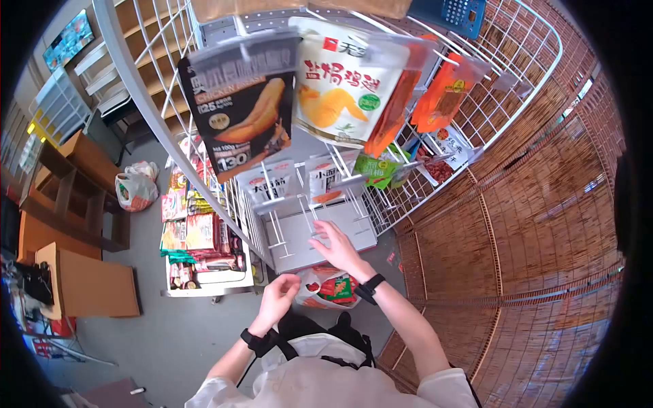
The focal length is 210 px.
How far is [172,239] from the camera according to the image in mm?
657

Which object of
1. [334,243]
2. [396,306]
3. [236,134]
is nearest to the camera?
[236,134]

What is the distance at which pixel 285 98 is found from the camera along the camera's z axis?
292 millimetres

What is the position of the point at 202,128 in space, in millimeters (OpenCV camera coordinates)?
(-147, -101, 236)

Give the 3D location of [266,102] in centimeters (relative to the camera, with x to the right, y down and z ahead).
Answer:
(-6.4, -14.0, 25.9)

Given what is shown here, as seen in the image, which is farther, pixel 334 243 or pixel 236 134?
pixel 334 243

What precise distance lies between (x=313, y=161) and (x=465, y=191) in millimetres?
808

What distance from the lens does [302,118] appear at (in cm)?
37.3

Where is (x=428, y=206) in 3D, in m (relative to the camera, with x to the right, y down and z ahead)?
(0.679, 0.015, 1.100)

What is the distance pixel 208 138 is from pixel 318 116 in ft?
0.658

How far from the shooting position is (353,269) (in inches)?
17.31

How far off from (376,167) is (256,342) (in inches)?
20.79

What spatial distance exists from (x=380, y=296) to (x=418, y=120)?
0.393 m

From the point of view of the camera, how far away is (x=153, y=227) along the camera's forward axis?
5.512ft

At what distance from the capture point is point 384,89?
259mm

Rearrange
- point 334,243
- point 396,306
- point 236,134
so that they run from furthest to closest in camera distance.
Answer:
point 334,243
point 396,306
point 236,134

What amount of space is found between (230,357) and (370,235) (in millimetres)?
1219

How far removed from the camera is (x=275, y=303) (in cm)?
40.6

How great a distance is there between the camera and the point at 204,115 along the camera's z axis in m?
0.221

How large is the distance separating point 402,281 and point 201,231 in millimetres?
1441

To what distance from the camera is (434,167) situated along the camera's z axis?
671mm
